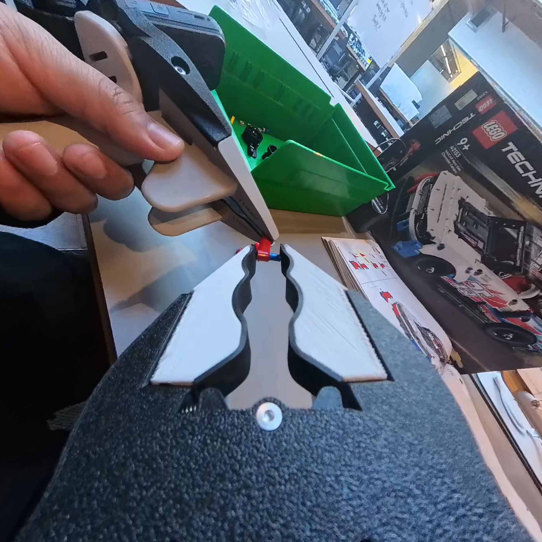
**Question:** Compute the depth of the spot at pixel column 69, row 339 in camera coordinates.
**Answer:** 23.6 centimeters

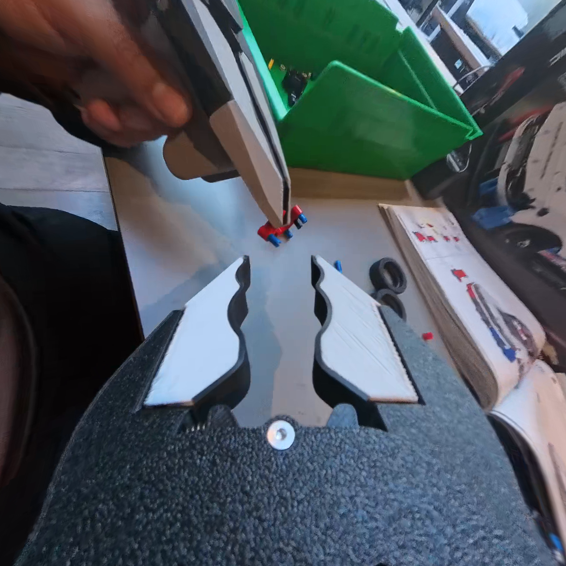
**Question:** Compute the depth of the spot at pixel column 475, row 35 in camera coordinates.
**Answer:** 294.1 centimeters

